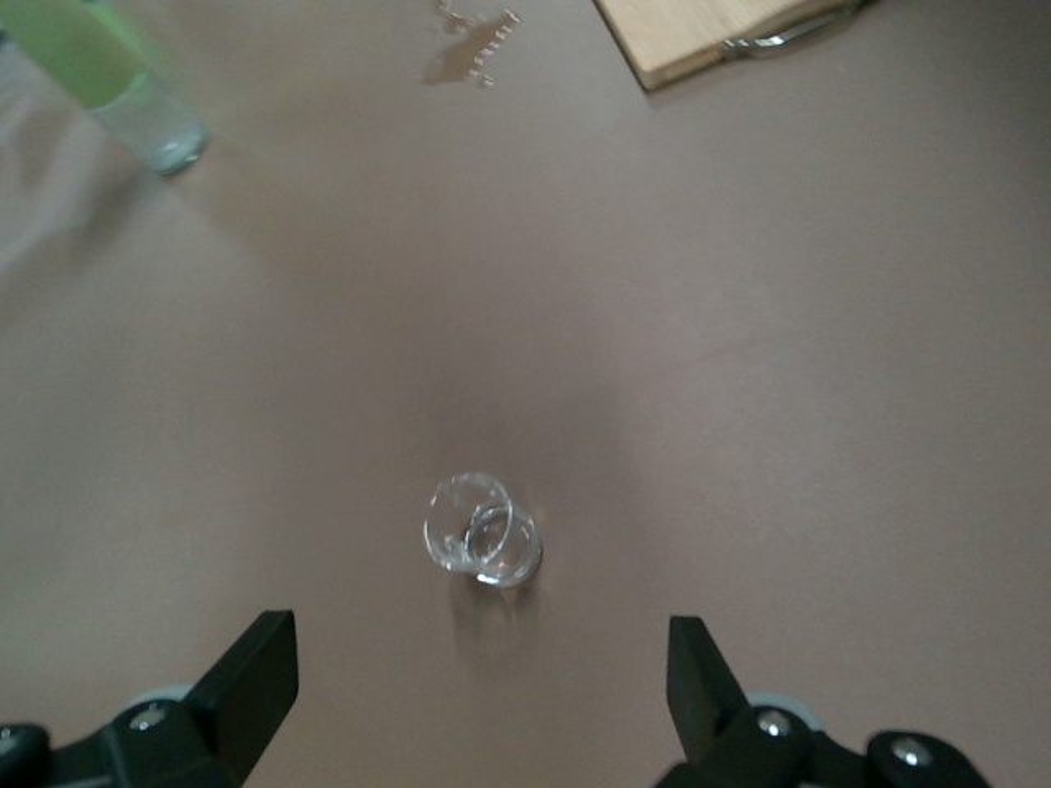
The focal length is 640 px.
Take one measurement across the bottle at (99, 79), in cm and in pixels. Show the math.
Actual size ≈ 7.5 cm
Edge pixels: (79, 101), (134, 42)
Apparent size = √((134 - 79)² + (101 - 42)²) = 81 px
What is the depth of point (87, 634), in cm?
42.3
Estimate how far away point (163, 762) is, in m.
0.096
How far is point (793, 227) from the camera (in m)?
0.396
